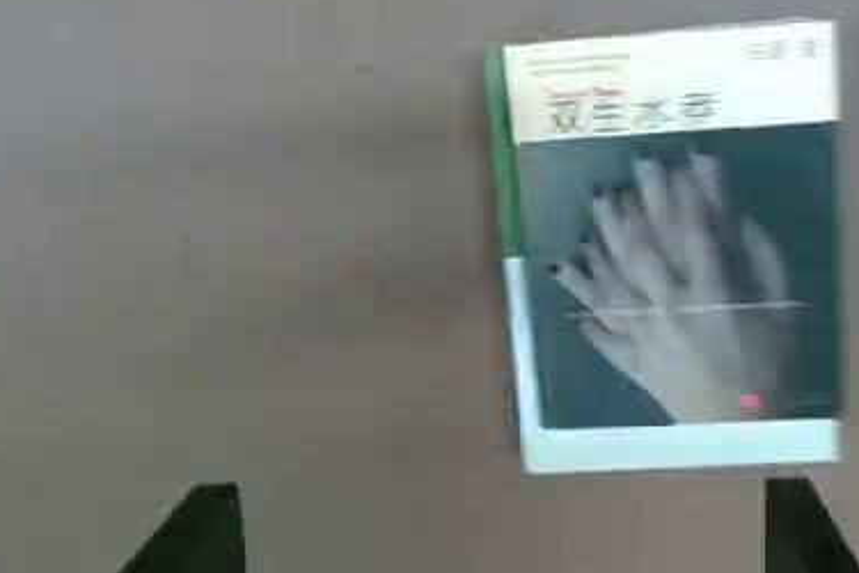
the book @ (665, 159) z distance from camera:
46 cm
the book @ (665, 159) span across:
18 cm
